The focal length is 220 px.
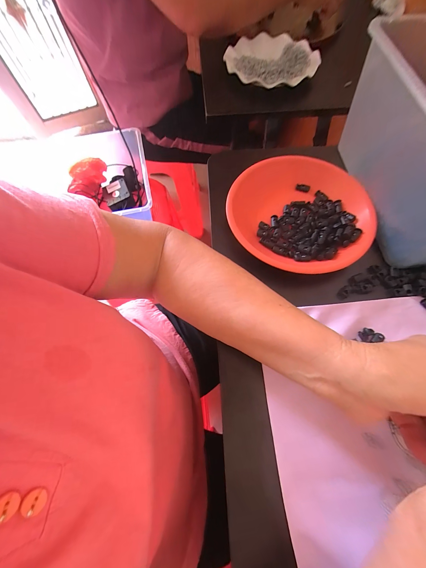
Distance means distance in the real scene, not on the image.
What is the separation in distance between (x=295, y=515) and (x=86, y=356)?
0.228m

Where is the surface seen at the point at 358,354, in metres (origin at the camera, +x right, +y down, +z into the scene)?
(0.111, 0.054, 0.170)

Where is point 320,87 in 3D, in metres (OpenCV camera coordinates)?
(0.211, -0.384, 0.438)

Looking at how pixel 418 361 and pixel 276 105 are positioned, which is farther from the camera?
pixel 276 105

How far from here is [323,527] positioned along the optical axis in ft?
0.637

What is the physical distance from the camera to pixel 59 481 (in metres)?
0.137

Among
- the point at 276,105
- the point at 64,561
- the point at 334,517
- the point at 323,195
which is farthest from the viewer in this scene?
the point at 276,105

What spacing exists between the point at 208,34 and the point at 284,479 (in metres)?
0.752

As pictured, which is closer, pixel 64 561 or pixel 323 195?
pixel 64 561

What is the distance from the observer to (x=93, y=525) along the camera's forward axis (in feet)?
0.455

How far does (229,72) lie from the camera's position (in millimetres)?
457

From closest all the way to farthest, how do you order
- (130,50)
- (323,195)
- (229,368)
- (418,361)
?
(418,361) < (229,368) < (323,195) < (130,50)

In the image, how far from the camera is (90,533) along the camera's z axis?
136 mm

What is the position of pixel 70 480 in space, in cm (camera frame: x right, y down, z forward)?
(-8.9, 12.4, 14.0)

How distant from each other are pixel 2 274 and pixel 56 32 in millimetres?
1635

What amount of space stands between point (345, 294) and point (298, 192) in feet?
0.570

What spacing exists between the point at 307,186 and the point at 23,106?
177.7 centimetres

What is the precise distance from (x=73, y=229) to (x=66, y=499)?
0.181 m

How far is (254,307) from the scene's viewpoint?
203 millimetres

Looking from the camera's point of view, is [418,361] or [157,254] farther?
[157,254]

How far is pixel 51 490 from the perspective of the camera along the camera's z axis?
134 millimetres

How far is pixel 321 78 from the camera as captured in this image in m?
0.442

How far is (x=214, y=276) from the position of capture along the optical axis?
0.737 ft
